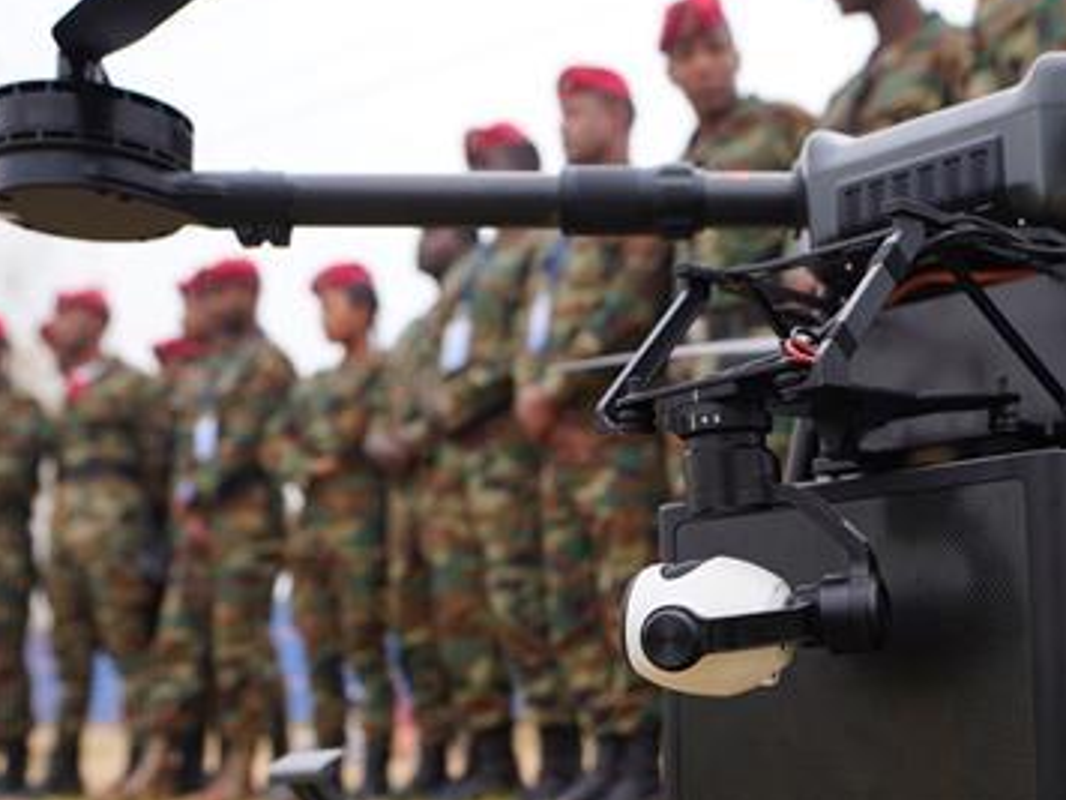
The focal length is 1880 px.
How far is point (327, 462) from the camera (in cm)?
516.2
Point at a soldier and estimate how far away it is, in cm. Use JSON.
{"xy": [597, 462], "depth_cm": 419.5}
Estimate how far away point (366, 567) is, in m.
5.195
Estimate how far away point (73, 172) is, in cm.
103.5
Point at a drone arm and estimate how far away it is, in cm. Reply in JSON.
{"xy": [495, 202], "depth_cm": 112.8}
